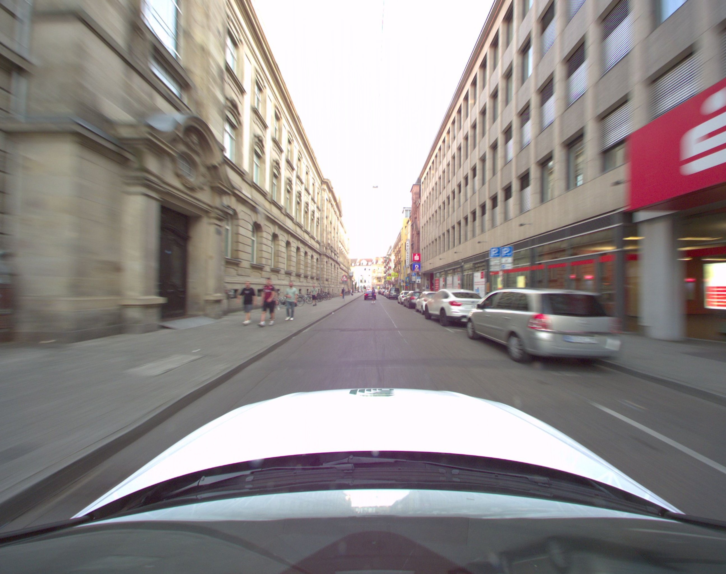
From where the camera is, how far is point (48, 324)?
20.3 ft

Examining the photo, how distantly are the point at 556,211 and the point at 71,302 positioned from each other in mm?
16124

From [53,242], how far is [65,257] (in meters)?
0.44

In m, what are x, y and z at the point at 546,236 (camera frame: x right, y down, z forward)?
(8.10, -2.18, 12.35)

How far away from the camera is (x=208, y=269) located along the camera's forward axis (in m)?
10.9

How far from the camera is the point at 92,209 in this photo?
21.8ft

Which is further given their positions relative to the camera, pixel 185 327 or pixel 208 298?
pixel 208 298

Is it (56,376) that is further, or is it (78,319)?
(78,319)

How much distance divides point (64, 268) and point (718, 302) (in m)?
16.4

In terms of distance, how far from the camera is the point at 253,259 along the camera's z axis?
18.5 meters

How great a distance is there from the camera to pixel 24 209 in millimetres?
6331

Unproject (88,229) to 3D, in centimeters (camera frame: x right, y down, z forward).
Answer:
(-678, -134, 658)

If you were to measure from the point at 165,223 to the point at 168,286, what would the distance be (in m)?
2.17

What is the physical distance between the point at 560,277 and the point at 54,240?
17.9 metres

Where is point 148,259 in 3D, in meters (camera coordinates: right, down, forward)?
(-6.28, -0.73, 7.77)

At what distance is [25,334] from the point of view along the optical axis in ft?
20.2

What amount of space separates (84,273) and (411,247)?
150ft

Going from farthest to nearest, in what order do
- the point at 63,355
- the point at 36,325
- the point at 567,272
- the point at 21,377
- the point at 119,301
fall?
1. the point at 567,272
2. the point at 119,301
3. the point at 36,325
4. the point at 63,355
5. the point at 21,377

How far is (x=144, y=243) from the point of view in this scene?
7627mm

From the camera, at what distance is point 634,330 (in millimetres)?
8704

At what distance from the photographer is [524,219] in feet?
45.7

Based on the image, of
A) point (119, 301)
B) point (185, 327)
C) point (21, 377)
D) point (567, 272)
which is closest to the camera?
point (21, 377)

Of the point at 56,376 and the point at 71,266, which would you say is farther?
the point at 71,266
